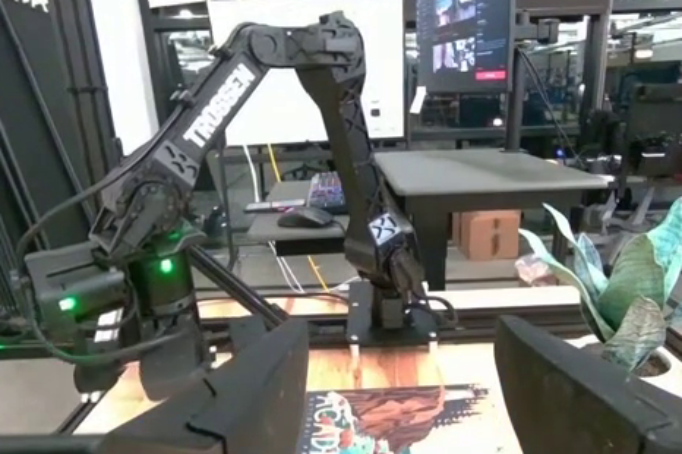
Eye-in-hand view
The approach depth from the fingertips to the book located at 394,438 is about 27.9cm.
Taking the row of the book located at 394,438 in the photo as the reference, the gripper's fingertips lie above it.
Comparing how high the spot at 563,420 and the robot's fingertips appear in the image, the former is lower.
